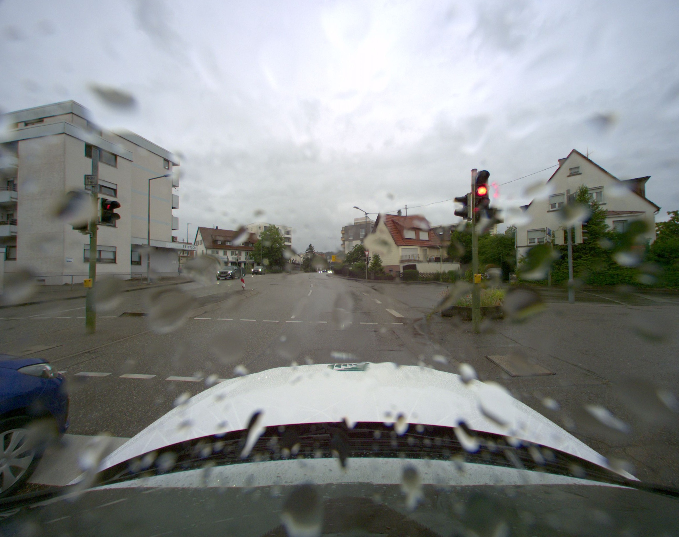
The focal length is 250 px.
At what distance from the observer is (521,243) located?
23.4 metres

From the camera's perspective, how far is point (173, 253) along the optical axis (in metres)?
31.6

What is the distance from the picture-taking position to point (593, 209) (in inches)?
714

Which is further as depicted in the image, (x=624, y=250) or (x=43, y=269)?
(x=43, y=269)

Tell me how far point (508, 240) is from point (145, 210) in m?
40.4

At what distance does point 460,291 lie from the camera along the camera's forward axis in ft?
24.3

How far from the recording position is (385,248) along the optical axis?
35447 millimetres

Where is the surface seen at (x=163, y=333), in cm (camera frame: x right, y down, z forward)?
(-420, 152, 589)

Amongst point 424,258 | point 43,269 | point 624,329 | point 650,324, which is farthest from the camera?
point 424,258

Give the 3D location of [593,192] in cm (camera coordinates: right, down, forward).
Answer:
(1994, -586, 2028)

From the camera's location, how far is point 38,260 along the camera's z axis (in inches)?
805

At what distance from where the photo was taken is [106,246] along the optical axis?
75.1 feet

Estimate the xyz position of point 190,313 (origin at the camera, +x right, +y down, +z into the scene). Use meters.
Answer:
(-4.75, 1.43, 7.86)

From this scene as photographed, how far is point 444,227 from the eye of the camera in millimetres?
57919

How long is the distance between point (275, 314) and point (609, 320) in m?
8.77

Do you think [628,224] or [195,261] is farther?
[195,261]

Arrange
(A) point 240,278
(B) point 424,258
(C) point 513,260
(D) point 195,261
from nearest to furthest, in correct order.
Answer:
(A) point 240,278, (C) point 513,260, (B) point 424,258, (D) point 195,261

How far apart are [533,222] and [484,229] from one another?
16.5 meters

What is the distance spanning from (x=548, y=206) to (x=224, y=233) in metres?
76.7

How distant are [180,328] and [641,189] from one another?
3006cm

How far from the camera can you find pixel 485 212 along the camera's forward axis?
530 cm

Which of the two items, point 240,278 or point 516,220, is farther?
point 516,220

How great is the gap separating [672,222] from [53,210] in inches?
2166
